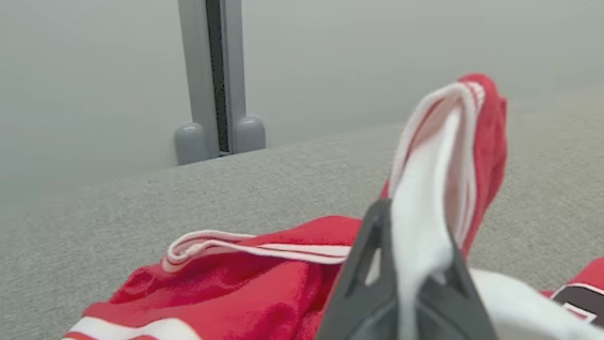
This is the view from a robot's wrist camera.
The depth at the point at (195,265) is 23.2 centimeters.
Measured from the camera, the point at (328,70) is 74.7 centimeters away.
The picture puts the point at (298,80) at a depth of 74.1 centimeters.
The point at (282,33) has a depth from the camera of 69.8 centimeters.
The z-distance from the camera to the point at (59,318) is 26.5 centimeters.
